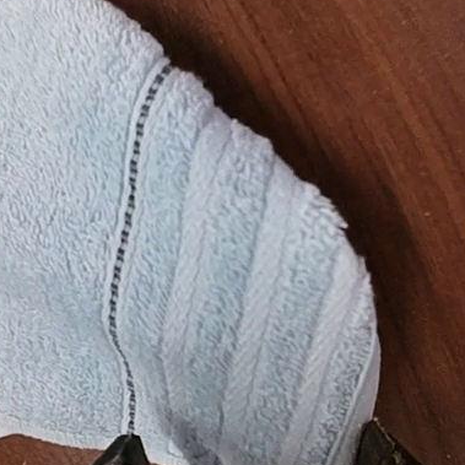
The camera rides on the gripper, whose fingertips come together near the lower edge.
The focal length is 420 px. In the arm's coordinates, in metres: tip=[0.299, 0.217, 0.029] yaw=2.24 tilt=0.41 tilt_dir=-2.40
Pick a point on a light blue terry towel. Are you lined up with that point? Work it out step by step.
Light blue terry towel: pixel (88, 260)
Going straight down, the gripper lands at: (253, 453)
Gap right in the image ≈ -0.041 m
Gap up in the image ≈ 0.049 m
Image right, in the arm's axes = (cos(yaw), sin(yaw)) = (cos(2.24), sin(2.24)) = (-0.620, 0.784)
Image up, in the arm's axes = (-sin(yaw), cos(yaw)) = (-0.784, -0.620)
Move = gap right × image right + gap up × image up = -0.041 × (-0.620, 0.784) + 0.049 × (-0.784, -0.620) = (-0.013, -0.063) m
Goal = tip + move = (0.299, 0.217) + (-0.013, -0.063) = (0.286, 0.154) m
Distance to move = √((-0.013)² + (-0.063)²) = 0.064 m
Lined up (within 0.02 m)? 0.064 ≥ 0.02, so no
